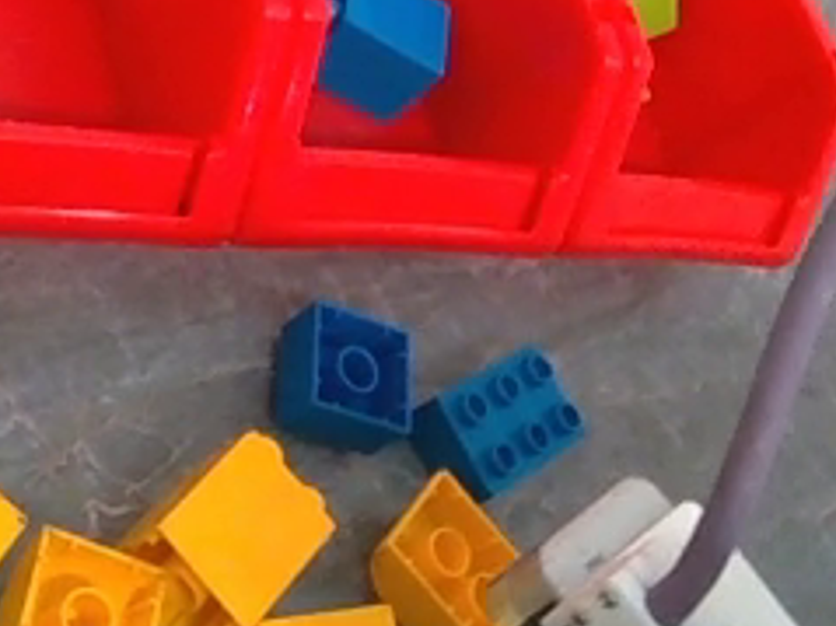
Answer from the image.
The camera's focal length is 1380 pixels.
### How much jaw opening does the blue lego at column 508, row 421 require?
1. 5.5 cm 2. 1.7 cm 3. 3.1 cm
3. 3.1 cm

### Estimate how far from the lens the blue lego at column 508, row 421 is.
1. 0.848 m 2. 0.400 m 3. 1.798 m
2. 0.400 m

